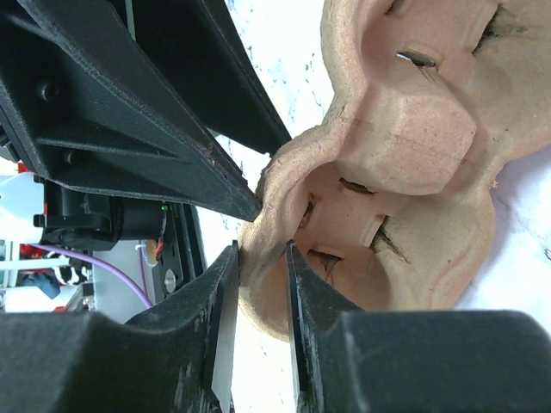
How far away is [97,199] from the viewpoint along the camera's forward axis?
37.9cm

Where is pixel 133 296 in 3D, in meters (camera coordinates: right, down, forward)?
(-0.243, 0.148, 0.565)

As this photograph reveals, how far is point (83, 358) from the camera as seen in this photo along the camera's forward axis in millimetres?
36

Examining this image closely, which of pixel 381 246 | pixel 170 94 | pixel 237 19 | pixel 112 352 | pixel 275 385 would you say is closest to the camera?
pixel 112 352

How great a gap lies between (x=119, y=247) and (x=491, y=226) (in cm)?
61.2

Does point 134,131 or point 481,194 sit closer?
point 134,131

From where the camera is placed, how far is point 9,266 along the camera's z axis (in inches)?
68.40

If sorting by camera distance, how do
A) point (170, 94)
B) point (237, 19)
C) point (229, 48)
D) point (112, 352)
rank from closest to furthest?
point (112, 352)
point (170, 94)
point (229, 48)
point (237, 19)

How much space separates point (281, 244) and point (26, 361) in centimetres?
11.9

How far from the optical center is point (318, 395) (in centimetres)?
6.3

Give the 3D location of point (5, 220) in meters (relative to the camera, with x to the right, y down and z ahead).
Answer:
(-0.263, 0.012, 0.323)

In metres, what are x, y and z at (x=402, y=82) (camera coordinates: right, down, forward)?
(0.046, -0.046, 0.123)

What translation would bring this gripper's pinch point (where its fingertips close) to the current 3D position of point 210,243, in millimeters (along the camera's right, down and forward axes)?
(-68, 18, 222)

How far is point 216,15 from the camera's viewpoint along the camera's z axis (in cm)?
12.3

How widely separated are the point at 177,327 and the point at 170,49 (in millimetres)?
113

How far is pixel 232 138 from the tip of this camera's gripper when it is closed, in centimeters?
5.6

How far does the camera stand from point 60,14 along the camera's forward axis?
77mm

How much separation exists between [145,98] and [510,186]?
6.25 inches

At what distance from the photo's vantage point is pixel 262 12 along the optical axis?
30.6 centimetres

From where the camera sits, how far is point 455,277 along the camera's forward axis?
156 mm

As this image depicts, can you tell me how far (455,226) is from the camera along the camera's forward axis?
150 millimetres

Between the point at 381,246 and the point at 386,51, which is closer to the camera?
the point at 386,51

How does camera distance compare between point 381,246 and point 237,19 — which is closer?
point 381,246

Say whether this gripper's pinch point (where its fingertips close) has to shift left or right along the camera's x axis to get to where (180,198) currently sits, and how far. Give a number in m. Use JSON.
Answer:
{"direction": "left", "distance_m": 0.032}

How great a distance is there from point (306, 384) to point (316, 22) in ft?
0.842

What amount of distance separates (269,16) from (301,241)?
228 millimetres

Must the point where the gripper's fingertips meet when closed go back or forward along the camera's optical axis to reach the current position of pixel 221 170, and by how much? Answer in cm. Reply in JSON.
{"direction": "back", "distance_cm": 3.0}
